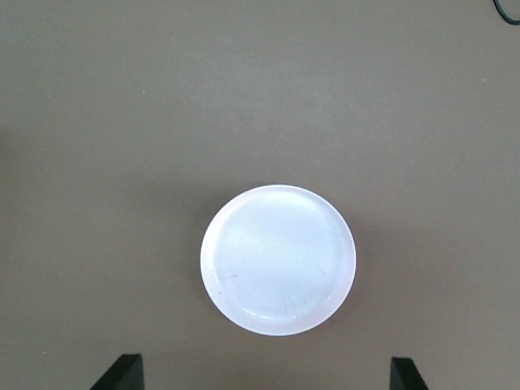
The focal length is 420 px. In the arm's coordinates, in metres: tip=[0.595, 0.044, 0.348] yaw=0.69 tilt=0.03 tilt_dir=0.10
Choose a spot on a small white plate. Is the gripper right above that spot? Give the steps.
Small white plate: at (277, 248)
Where the gripper would land: (279, 226)
Offset right in the picture ≈ -0.002 m
Offset up in the picture ≈ -0.027 m
Picture right, in the arm's axes = (cos(yaw), sin(yaw)) = (cos(0.69), sin(0.69)) = (0.771, 0.637)
Picture up, in the arm's axes = (-sin(yaw), cos(yaw)) = (-0.637, 0.771)
Move = offset right · picture right + offset up · picture up = -0.002 · (0.771, 0.637) + (-0.027) · (-0.637, 0.771) = (0.016, -0.022) m
Target = tip + move = (0.595, 0.044) + (0.016, -0.022) = (0.611, 0.022) m
Length of the move = √(0.016² + (-0.022)²) = 0.027 m
Lined up (within 0.02 m)? 0.027 ≥ 0.02, so no
